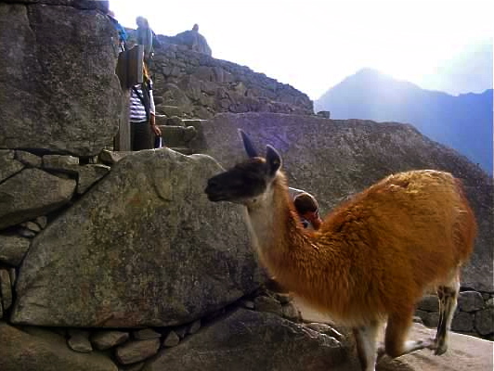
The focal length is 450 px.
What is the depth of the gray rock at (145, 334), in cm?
288.9
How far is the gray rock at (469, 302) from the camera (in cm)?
587.5
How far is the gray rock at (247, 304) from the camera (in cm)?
328.5
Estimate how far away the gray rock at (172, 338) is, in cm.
295.3
